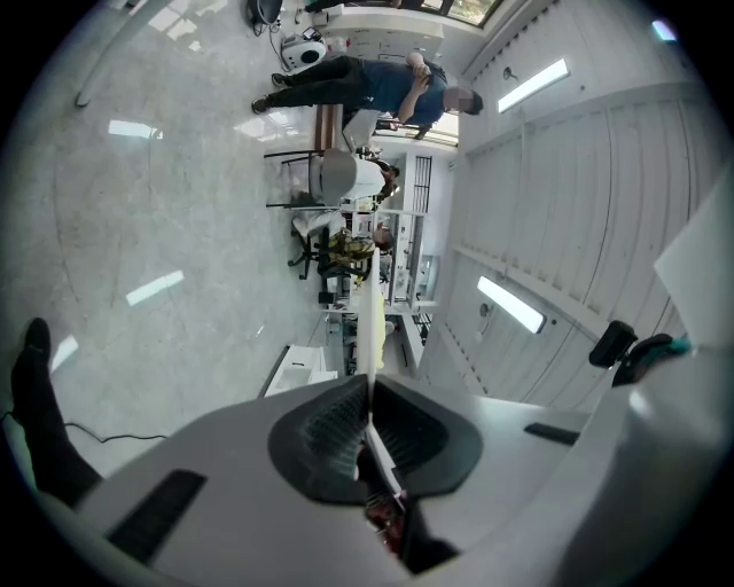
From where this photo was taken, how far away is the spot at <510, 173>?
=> Roughly 1.637m
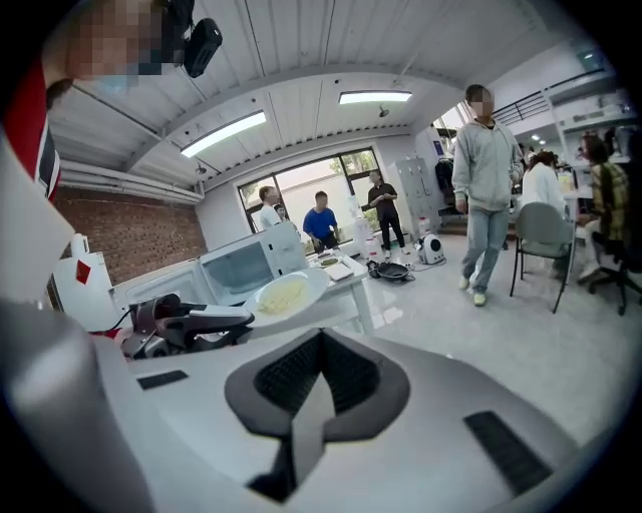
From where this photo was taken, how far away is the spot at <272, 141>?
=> Roughly 2.360m
